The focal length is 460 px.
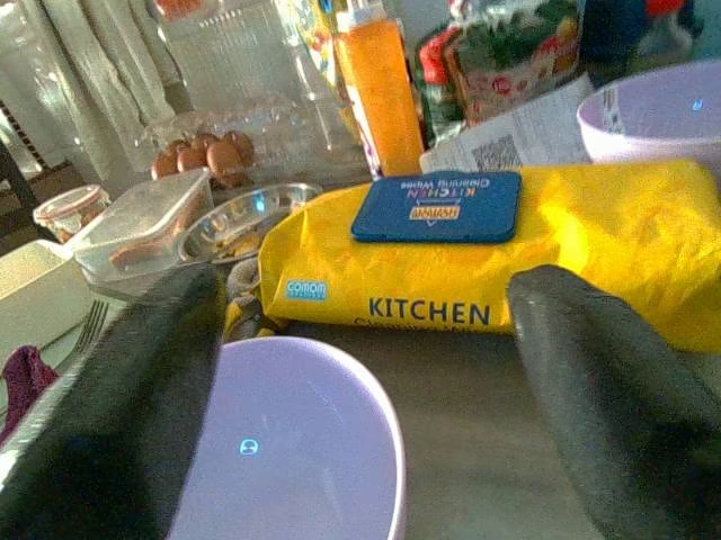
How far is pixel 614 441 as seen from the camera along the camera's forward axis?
6.4 centimetres

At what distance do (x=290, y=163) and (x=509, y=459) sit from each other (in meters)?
0.48

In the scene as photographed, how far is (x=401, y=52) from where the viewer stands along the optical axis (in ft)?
1.11

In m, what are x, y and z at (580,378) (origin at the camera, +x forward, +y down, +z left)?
(0.070, 0.017, -0.034)

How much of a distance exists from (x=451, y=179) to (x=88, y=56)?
2.515ft

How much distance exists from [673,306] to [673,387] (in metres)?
0.15

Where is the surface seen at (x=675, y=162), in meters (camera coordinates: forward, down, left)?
(0.231, -0.052, -0.161)

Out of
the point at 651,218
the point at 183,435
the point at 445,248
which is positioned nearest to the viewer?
the point at 183,435

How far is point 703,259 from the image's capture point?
17.4 cm

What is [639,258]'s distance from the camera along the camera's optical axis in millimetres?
186

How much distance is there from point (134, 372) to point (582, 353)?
65mm

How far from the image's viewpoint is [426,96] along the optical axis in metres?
0.38

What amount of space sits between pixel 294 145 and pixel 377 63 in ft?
0.86

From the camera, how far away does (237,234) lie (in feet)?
1.37

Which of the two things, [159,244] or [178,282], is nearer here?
[178,282]

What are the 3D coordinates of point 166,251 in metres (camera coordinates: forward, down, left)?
(0.428, -0.013, 0.182)

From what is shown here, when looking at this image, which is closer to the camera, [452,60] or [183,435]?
[183,435]

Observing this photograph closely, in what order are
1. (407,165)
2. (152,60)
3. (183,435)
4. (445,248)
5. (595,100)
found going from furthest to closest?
(152,60) > (407,165) > (595,100) > (445,248) > (183,435)

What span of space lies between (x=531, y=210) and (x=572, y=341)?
181mm

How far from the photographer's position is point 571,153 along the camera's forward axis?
316 millimetres

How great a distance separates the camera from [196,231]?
429 mm

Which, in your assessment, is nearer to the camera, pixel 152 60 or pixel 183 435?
pixel 183 435

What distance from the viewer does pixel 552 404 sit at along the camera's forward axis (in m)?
0.08
